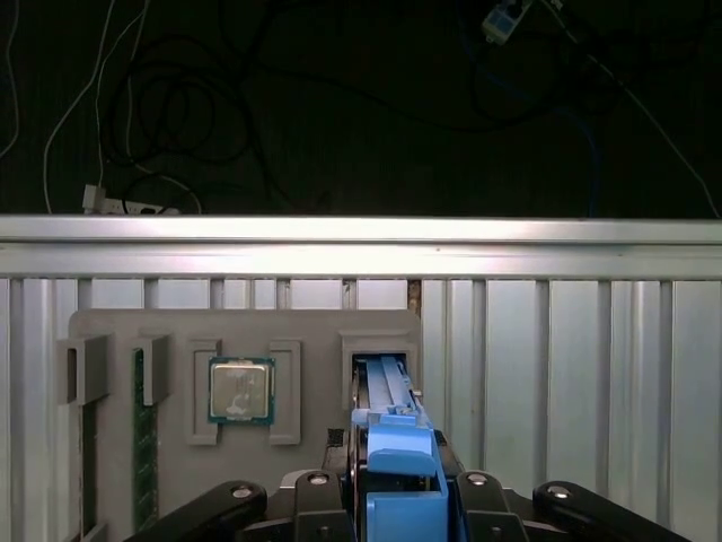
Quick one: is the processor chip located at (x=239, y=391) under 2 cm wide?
no
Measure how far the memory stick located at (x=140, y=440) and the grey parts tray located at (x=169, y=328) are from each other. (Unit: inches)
2.5 in
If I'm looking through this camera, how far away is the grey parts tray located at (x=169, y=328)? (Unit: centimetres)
26.3 cm
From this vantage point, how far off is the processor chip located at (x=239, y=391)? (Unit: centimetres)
25.3 cm
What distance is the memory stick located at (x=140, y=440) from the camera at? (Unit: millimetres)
243 mm
